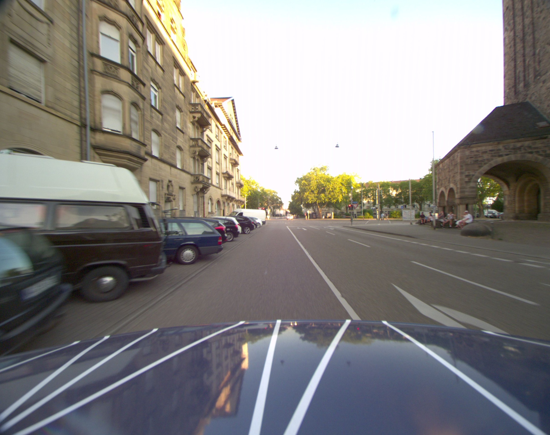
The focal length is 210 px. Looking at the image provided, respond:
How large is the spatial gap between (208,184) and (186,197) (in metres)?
4.02

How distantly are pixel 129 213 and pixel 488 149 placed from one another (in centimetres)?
2321

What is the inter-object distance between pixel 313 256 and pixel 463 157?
1723 centimetres

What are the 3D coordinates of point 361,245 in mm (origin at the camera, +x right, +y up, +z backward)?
(4341, -1412, -10218)

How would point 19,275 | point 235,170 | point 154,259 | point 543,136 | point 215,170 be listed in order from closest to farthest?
point 19,275 → point 154,259 → point 543,136 → point 215,170 → point 235,170

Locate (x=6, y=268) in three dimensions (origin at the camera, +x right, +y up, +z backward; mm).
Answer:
(-2588, -489, -2037)

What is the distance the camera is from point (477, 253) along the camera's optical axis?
26.1 ft

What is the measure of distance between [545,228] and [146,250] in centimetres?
2166

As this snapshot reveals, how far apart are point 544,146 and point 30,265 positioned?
25659 millimetres

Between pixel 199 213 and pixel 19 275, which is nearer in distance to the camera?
pixel 19 275

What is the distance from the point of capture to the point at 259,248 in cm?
1066

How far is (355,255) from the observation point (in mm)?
7936

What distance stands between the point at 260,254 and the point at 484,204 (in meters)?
76.1

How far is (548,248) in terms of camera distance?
838cm

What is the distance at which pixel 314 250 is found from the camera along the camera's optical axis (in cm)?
929

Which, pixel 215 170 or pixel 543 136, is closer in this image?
pixel 543 136

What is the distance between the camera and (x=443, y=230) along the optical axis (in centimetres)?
1573

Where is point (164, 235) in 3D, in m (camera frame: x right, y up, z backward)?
(-2.40, -0.38, -4.50)

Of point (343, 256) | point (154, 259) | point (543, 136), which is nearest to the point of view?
point (154, 259)

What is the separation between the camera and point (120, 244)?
145 inches

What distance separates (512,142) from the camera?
1497 centimetres

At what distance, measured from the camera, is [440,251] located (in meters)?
8.41

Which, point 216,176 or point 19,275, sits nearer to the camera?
point 19,275
